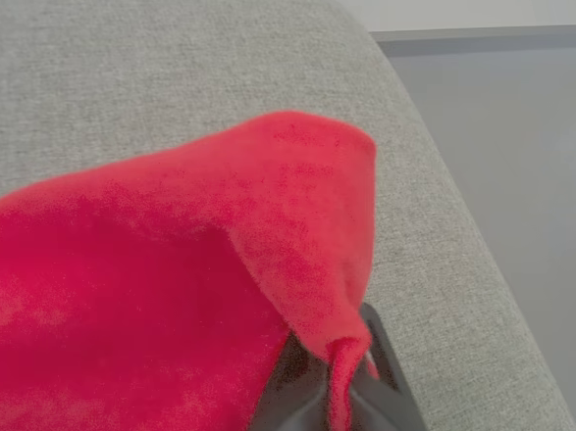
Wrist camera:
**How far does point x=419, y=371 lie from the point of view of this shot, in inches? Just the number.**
7.4

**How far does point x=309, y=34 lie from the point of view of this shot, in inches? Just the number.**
11.1

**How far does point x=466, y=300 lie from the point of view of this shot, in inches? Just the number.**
8.3

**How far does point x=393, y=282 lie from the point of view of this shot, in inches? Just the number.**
8.1

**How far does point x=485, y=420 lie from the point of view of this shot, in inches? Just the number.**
7.2

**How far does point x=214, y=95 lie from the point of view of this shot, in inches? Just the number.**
9.8

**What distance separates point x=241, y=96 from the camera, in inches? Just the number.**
9.9

